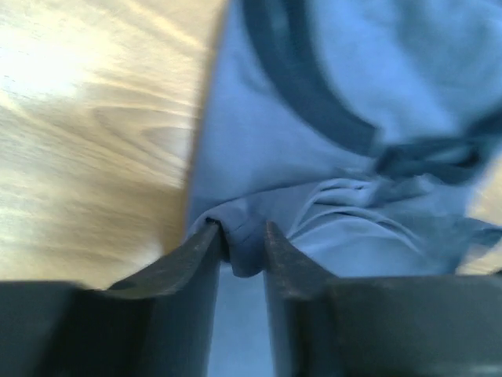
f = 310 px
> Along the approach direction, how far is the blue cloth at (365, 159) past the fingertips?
Approximately 0.061 m
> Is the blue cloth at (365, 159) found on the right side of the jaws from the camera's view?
Yes
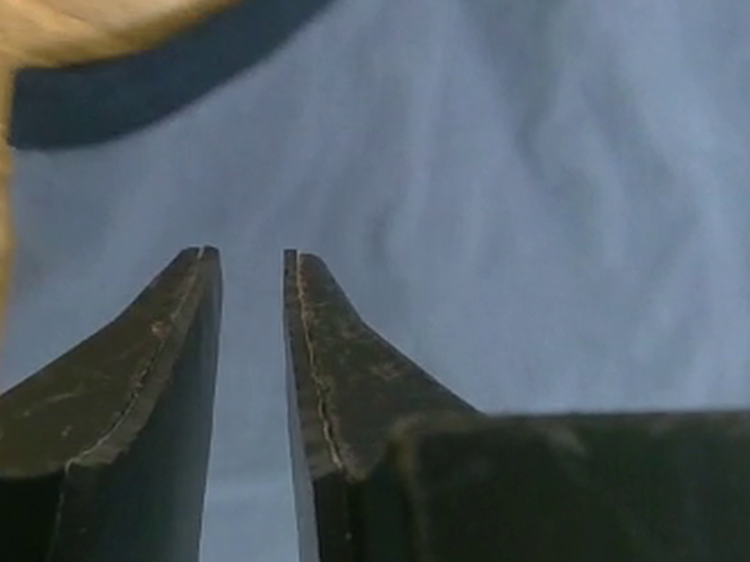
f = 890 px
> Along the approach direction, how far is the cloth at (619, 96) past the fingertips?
Approximately 0.091 m
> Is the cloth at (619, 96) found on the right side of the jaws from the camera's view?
Yes
